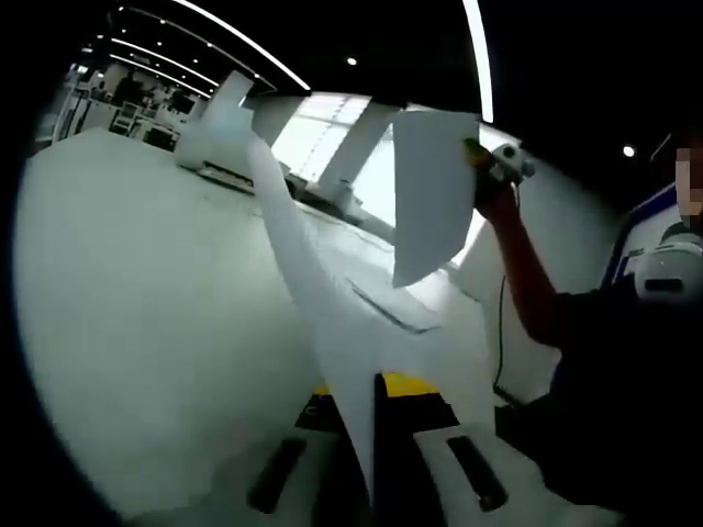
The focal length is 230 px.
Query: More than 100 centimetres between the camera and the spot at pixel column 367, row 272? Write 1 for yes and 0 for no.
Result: 0
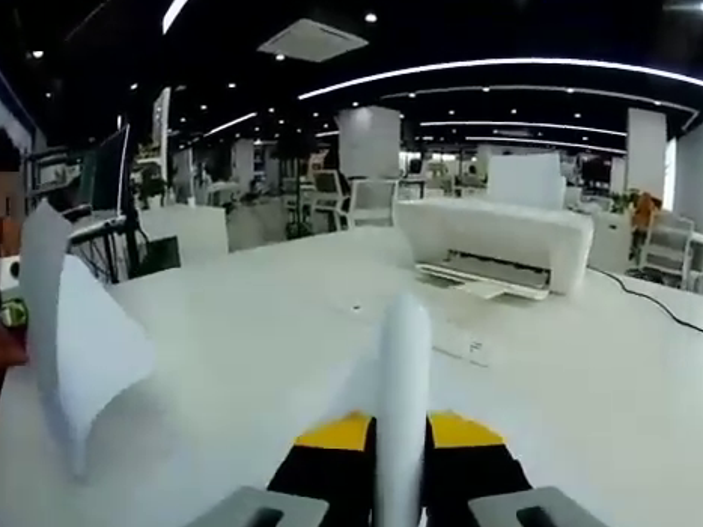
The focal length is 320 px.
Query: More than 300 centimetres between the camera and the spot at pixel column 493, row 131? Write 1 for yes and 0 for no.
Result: 1
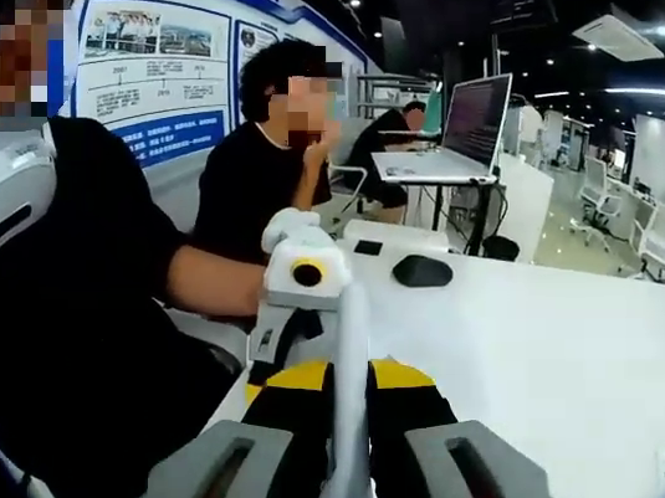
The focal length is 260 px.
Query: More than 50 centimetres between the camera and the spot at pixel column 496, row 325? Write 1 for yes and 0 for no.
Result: 0
